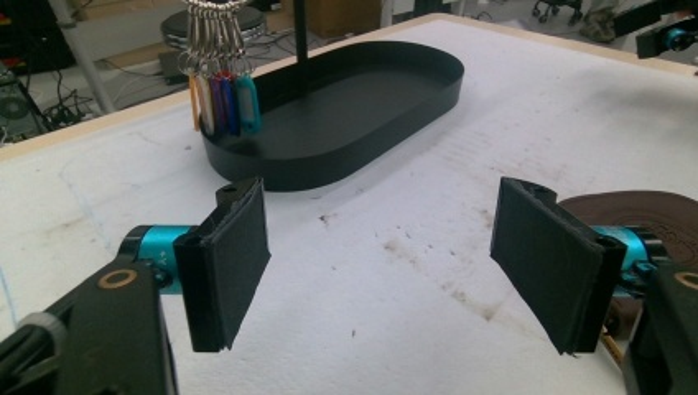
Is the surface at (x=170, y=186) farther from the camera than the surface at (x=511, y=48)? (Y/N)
N
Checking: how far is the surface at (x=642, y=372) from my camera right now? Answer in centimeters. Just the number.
6.7
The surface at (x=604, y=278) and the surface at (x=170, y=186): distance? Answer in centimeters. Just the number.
28.2
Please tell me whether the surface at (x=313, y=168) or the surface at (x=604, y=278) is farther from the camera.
surface at (x=313, y=168)
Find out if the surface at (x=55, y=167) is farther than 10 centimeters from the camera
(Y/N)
Y
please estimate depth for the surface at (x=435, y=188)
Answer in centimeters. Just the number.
27.5
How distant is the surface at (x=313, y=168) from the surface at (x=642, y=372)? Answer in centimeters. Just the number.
21.9
